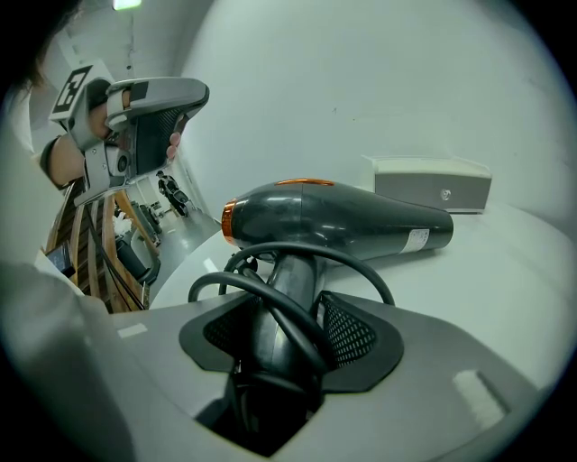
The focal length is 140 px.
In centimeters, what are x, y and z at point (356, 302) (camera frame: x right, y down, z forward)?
(4.5, 5.0, 7.8)

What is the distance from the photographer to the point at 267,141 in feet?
1.840

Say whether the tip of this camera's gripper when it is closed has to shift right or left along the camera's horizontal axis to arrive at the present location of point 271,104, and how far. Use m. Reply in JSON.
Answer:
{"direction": "left", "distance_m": 0.064}

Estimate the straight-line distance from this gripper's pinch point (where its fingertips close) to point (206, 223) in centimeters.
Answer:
275.3

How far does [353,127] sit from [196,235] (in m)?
2.642

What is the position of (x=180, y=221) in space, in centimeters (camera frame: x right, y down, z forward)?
(-265.0, -15.1, 280.9)

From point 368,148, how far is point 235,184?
95.1 cm

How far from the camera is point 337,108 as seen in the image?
308mm

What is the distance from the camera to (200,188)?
205.9cm

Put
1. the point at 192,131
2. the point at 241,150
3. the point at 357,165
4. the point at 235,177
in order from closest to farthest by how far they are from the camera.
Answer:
the point at 357,165
the point at 241,150
the point at 235,177
the point at 192,131

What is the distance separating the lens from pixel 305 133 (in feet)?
1.396

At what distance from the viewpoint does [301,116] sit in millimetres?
394

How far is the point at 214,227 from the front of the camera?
217.2 cm

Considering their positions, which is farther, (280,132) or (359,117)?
(280,132)

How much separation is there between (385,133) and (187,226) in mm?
3318

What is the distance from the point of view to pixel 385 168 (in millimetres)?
165

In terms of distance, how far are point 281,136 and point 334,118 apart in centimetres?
23.9

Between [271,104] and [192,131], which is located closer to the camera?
[271,104]

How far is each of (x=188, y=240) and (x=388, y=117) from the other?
283.7cm

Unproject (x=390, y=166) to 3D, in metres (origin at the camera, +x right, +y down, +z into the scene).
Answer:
(0.160, -0.096, 0.175)

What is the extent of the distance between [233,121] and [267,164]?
37.5 centimetres

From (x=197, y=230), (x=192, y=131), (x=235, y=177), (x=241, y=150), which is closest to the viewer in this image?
(x=241, y=150)

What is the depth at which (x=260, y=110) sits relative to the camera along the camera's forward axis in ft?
1.598

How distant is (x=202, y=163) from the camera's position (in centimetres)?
140.5

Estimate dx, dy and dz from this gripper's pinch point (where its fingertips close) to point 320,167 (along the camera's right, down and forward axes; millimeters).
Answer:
(119, -270, 352)

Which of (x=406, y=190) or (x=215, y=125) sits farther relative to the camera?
(x=215, y=125)
